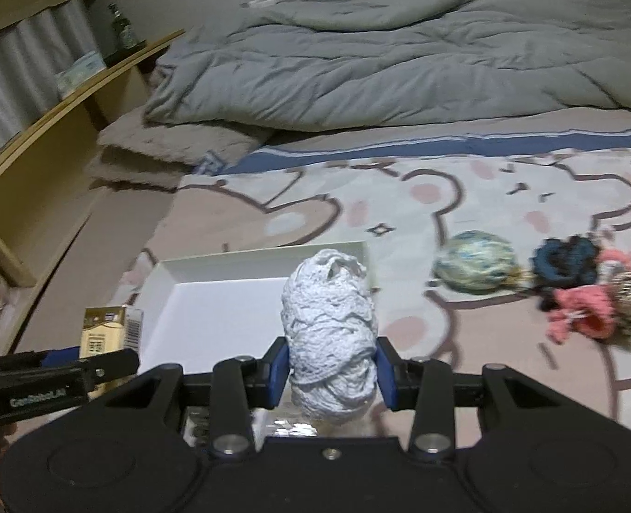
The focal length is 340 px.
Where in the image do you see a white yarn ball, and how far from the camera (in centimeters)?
[327,323], 13.0 centimeters

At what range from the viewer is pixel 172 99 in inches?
25.43

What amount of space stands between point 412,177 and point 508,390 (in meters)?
0.467

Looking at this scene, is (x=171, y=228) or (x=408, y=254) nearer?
(x=408, y=254)

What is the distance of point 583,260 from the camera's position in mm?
273

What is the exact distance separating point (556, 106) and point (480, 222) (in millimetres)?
428

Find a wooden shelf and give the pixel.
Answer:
(26, 147)

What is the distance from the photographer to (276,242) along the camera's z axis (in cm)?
50.7

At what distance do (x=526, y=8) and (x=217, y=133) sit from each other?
88.8 centimetres

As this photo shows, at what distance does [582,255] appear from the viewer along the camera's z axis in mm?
275

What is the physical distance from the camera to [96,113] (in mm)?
994

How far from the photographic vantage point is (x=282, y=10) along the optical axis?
2.604 feet

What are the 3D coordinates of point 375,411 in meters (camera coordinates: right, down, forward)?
(0.053, 0.140, 0.287)

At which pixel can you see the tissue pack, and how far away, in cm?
[106, 323], 22.6 cm

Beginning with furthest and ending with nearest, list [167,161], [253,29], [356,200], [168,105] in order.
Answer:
[253,29]
[167,161]
[168,105]
[356,200]

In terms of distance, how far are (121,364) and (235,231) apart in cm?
38.4

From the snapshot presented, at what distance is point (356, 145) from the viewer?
654 millimetres

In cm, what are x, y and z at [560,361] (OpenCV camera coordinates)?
(23.4, 10.2, 25.9)

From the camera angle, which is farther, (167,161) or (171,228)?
(167,161)

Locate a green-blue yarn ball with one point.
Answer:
[474,269]

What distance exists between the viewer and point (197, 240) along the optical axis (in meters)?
0.562
